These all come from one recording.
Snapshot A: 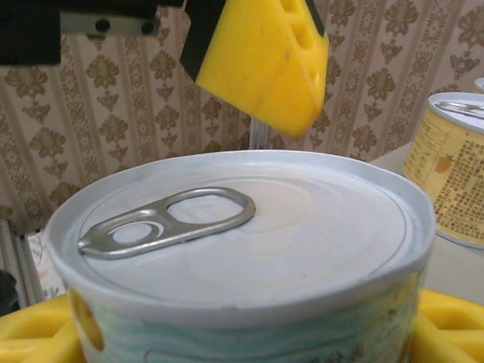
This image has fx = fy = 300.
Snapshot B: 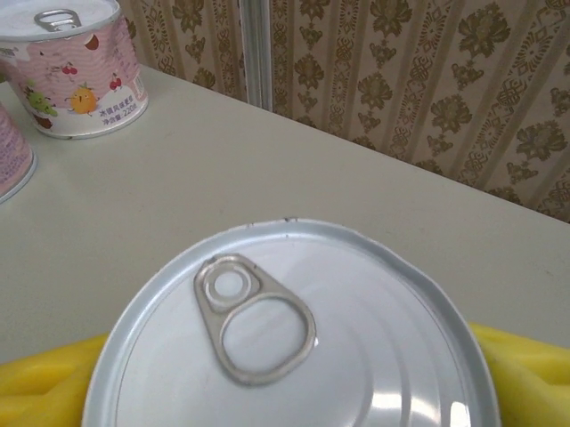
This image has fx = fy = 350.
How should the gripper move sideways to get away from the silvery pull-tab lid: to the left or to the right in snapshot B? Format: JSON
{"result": "right"}
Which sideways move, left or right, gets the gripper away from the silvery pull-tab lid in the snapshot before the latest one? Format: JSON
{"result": "right"}
